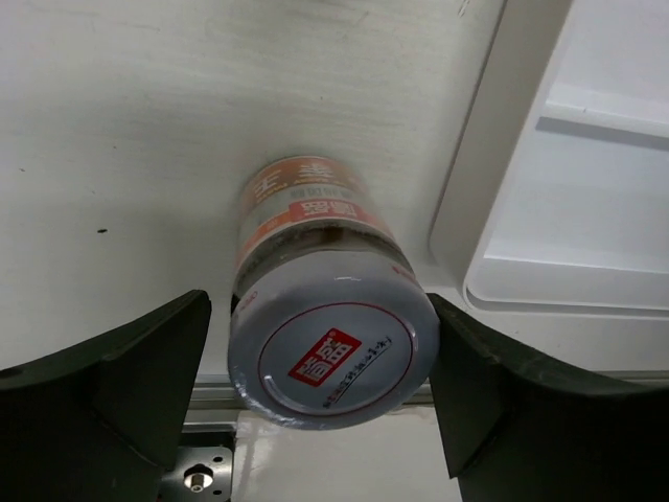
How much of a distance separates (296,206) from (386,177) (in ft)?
0.238

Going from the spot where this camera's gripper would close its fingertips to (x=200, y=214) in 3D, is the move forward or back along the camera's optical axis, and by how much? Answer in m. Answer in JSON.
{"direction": "forward", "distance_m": 0.037}

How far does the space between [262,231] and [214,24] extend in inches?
3.23

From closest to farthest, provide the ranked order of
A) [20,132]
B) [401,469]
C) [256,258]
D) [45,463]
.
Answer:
[45,463], [256,258], [20,132], [401,469]

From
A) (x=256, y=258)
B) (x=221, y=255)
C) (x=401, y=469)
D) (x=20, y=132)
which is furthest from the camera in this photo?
(x=401, y=469)

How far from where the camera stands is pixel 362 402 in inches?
4.80

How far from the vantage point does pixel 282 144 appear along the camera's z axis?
0.175 metres

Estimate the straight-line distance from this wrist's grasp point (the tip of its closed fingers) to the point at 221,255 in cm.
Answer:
6.9

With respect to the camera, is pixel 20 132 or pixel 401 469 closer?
pixel 20 132

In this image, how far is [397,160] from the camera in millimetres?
187

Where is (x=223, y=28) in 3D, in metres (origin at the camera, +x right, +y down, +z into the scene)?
(-0.038, -0.083, 0.149)

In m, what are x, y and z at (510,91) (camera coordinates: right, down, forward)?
(0.068, -0.061, 0.151)

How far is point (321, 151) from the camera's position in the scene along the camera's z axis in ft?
0.588

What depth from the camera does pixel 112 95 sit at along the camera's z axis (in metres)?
0.155

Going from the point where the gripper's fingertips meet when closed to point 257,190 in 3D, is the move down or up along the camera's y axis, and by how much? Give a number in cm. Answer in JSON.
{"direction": "up", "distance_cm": 4.1}

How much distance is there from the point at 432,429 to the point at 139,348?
0.833 ft

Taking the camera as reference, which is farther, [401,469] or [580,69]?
[401,469]

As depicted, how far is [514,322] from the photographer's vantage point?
255 millimetres

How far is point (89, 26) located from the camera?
0.468 ft

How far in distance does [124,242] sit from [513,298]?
18.2 centimetres

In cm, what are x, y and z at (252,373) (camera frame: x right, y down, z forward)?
(-2.0, 3.2, 11.0)

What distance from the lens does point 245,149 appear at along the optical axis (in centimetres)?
17.3

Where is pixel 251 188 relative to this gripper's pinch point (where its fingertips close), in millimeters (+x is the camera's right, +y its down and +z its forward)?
(-25, -43, 15)

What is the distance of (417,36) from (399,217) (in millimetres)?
80

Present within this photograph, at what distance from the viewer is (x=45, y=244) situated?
0.597 feet

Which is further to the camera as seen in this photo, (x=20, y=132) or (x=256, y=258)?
(x=20, y=132)

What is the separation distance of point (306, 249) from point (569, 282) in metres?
0.178
